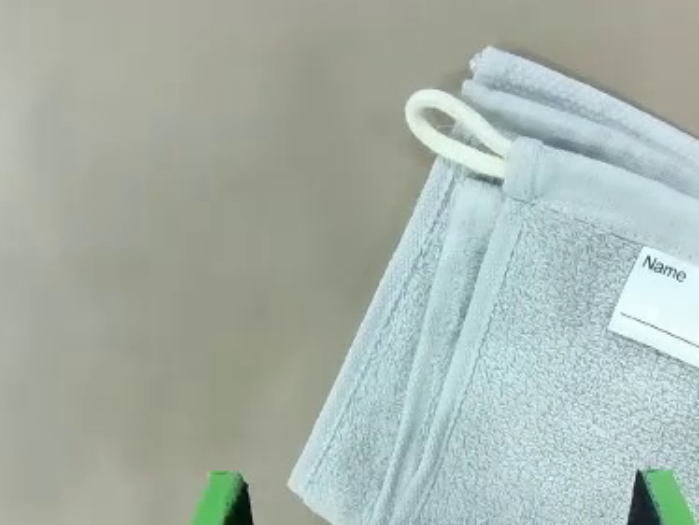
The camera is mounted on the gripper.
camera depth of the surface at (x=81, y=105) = 0.27 m
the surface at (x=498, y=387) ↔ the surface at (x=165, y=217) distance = 0.14 m
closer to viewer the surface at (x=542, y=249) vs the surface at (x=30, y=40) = the surface at (x=542, y=249)
